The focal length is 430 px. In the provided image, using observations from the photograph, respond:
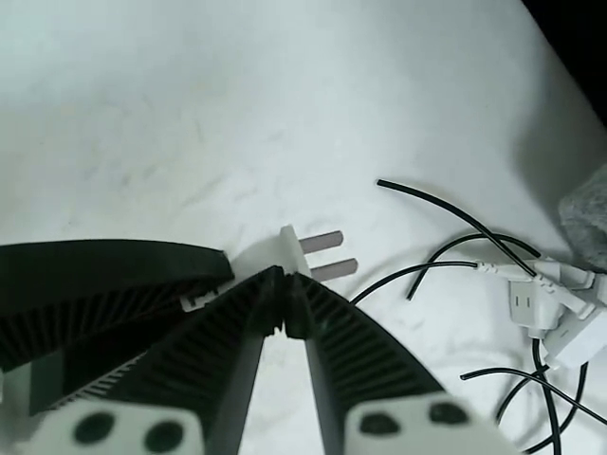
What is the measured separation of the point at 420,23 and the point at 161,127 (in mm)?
228

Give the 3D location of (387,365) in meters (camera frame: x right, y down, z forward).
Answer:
(0.019, 0.031, 0.092)

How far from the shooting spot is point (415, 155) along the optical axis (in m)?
0.337

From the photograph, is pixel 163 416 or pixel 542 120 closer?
pixel 163 416

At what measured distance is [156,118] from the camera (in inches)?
12.29

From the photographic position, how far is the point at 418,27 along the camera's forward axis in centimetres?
36.0

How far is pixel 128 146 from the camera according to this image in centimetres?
30.5

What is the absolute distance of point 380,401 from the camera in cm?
8.1

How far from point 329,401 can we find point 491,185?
0.993 ft

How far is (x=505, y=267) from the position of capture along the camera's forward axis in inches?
12.23

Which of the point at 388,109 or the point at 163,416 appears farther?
the point at 388,109

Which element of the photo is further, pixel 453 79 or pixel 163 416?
pixel 453 79

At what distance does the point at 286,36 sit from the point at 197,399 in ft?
1.034

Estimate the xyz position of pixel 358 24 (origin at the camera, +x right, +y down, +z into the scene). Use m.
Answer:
(0.048, -0.161, 0.352)

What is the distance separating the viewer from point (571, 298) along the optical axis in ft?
0.938

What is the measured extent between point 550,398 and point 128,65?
389 millimetres

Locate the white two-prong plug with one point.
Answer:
(295, 253)

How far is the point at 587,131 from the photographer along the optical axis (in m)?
0.363
